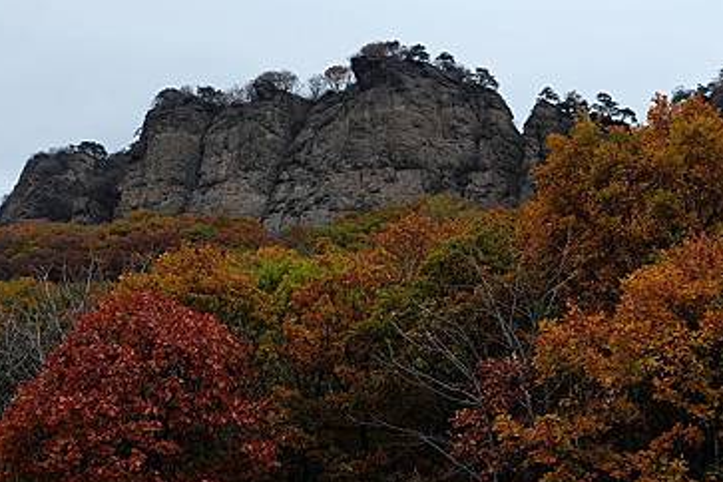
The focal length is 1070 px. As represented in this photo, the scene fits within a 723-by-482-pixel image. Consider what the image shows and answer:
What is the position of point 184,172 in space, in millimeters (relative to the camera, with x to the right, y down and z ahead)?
(-12936, -5013, 78041)

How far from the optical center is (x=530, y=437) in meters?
13.9

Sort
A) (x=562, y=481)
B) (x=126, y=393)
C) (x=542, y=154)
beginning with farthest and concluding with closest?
(x=542, y=154) > (x=126, y=393) > (x=562, y=481)

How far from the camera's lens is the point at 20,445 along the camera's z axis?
17.7 metres

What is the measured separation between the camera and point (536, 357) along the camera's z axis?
599 inches

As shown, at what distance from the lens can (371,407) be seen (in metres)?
20.0

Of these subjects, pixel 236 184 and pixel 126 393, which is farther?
pixel 236 184

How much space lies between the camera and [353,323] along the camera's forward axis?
20.6 m

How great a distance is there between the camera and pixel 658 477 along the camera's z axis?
526 inches

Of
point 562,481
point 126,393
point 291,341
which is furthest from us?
point 291,341

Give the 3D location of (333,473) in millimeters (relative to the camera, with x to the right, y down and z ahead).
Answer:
(-516, 4275, 19793)

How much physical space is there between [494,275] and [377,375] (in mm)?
2872

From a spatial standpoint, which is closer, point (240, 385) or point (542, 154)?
point (240, 385)

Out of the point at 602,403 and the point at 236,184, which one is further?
the point at 236,184

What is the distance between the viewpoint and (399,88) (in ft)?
246

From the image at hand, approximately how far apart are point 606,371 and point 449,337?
18.5 ft

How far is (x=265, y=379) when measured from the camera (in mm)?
21293

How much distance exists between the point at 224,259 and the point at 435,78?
163 feet

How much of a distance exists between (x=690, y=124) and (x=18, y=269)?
45.5 meters

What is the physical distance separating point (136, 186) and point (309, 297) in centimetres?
5921

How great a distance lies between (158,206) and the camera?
75.6m

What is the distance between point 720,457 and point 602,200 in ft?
22.8

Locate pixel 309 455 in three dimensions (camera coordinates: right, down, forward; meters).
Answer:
(-0.96, 3.98, 19.96)
